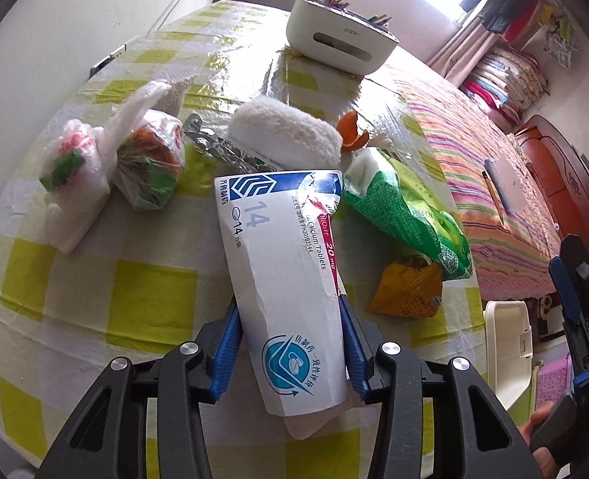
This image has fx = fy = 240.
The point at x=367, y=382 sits 0.07m from the camera.
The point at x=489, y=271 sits 0.51m from the camera.
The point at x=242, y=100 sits 0.24m from the camera.
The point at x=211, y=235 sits 0.16m from the camera.
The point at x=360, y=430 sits 0.13m from the camera.
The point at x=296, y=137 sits 0.17m from the camera.
